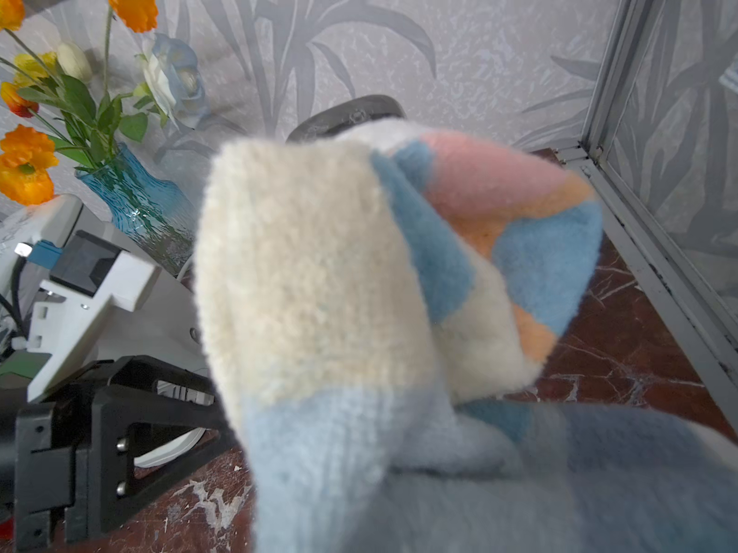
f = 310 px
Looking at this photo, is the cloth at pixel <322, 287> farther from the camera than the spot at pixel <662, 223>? no
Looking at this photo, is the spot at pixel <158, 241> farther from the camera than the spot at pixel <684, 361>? yes
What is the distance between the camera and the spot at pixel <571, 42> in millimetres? The camera depth at the spot at pixel <571, 42> is 455 millimetres.
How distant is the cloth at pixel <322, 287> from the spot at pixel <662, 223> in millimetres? The direct distance between the spot at pixel <662, 223> and the cloth at pixel <322, 287> works out to 578 millimetres.
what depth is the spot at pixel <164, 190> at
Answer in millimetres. The range from the camera to the spot at pixel <164, 190> is 515 millimetres.
